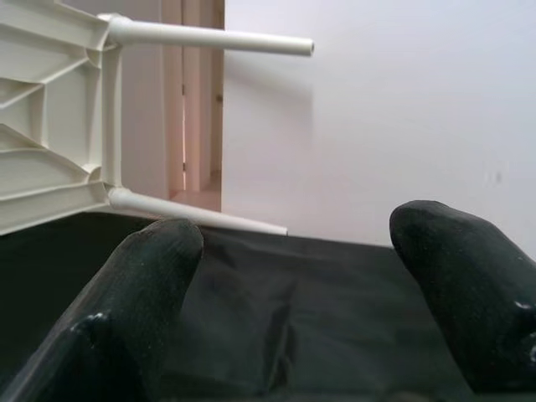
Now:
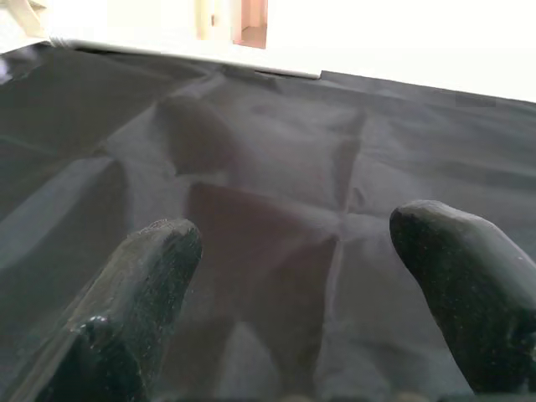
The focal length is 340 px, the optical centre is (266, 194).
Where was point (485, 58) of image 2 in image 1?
hidden
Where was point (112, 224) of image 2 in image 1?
out of view
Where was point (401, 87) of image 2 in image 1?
[326, 248]
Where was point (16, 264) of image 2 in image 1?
out of view
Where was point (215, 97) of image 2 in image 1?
hidden
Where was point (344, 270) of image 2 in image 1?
out of view
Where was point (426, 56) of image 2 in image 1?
[350, 217]
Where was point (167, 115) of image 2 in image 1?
hidden
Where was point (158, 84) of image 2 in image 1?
hidden
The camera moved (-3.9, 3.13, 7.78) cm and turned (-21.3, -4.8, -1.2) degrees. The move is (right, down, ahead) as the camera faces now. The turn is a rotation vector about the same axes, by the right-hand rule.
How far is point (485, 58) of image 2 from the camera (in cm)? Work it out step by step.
Match in image 1: hidden, so can't triangulate
Depth by eye: about 54.2 cm
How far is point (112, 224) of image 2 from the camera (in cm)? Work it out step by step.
Match in image 1: out of view, so can't triangulate
Depth by eye: about 23.1 cm
